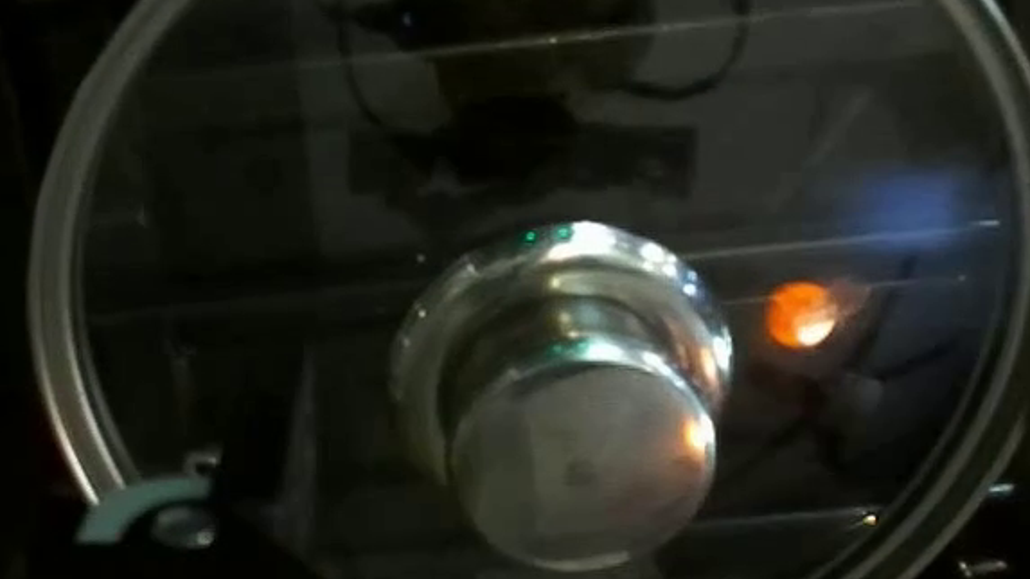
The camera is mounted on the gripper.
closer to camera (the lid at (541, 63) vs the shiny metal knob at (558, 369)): shiny metal knob
